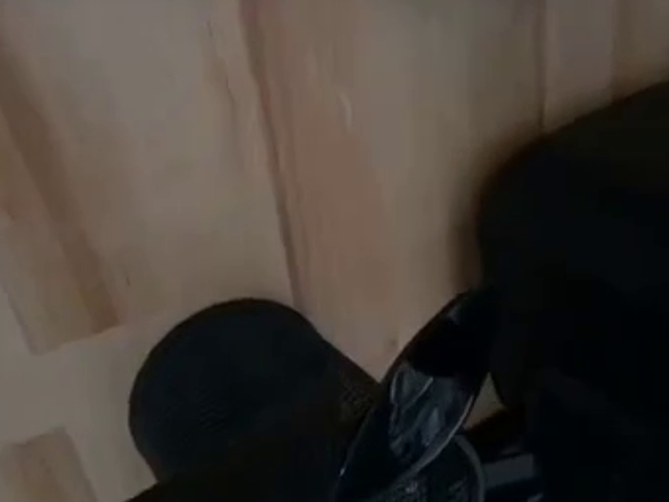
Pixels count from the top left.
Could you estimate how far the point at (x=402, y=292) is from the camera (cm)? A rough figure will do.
29cm, roughly.
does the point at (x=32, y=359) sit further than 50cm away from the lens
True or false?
False.
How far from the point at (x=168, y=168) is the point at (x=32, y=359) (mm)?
77mm or so.
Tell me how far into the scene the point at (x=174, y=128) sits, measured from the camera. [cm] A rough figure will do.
I'd say 22cm.
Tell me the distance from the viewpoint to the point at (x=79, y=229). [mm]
It's roughly 211mm from the lens.
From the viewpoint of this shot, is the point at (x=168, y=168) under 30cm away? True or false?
True.
